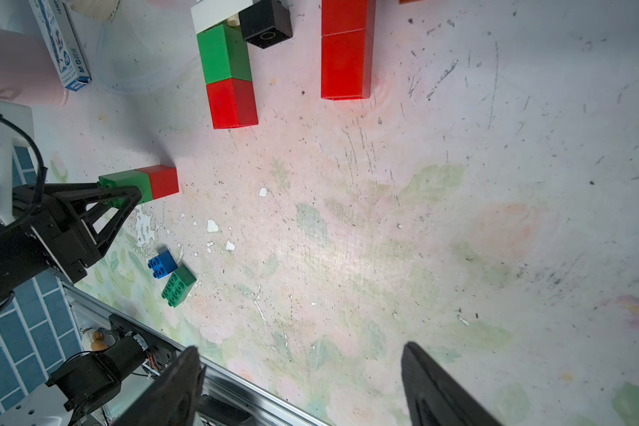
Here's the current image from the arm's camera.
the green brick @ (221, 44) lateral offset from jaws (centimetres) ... 7 left
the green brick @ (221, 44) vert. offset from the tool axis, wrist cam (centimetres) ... 11 up
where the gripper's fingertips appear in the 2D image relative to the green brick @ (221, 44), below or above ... below
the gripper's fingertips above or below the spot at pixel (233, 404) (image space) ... above
